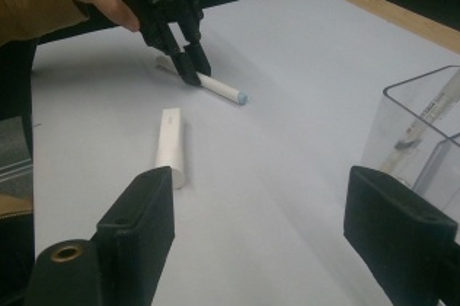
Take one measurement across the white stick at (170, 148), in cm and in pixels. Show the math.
True size ≈ 2.1 cm
Endpoints: (158, 149), (183, 148)
Size in pixels = √((183 − 158)² + (149 − 148)²) = 25 px
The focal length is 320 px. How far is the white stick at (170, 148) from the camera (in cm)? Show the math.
Distance from the camera = focal length × true size ÷ size in pixels = 320 × 2.1 ÷ 25 = 26.9 cm
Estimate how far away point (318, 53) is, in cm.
41.7
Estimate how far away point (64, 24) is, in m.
0.35
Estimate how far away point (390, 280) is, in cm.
7.8
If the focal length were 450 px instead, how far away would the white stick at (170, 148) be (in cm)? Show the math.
Distance from the camera = focal length × true size ÷ size in pixels = 450 × 2.1 ÷ 25 = 37.8 cm
